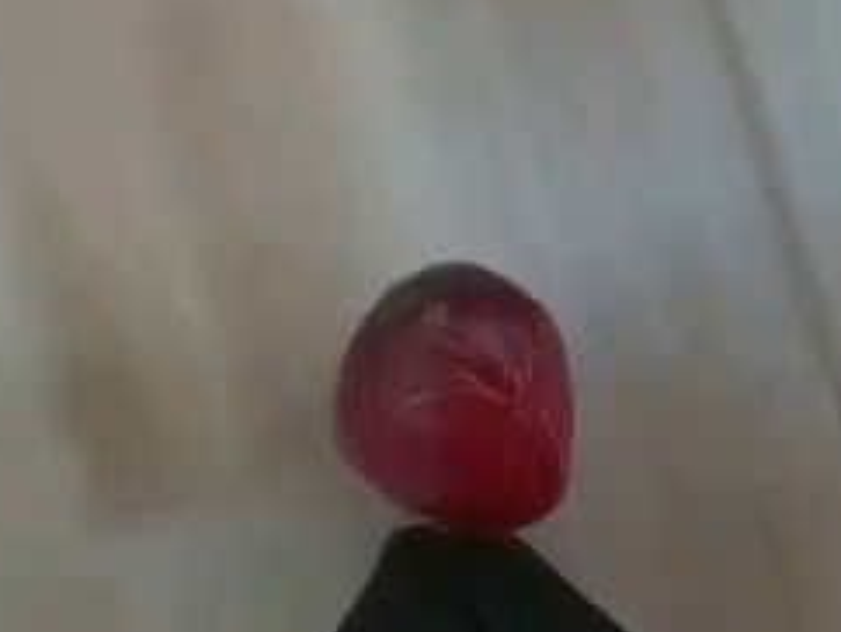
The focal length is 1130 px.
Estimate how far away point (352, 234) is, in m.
0.116
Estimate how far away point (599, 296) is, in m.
0.116
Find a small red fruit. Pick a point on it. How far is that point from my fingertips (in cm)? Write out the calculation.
Where the fingertips would meet: pixel (450, 565), depth ≈ 10.9 cm
Small red fruit: pixel (450, 394), depth ≈ 9.9 cm
Forward = object depth - fingertip depth = 9.9 - 10.9 = -1.0 cm
Right of the fingertips ≈ -0.1 cm
Down from the fingertips ≈ -1.7 cm
Distance = √(forward² + right² + down²) = √((-1.0)² + (-0.1)² + (-1.7)²) = 2.0 cm
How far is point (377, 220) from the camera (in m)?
0.116
